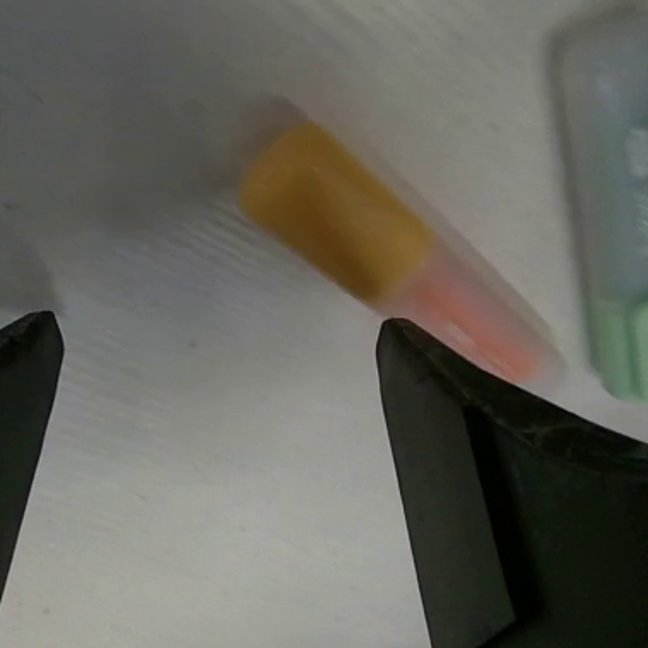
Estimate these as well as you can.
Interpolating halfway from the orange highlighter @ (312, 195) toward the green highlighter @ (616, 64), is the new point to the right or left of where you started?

right

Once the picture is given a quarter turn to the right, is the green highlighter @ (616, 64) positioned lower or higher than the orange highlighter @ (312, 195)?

lower

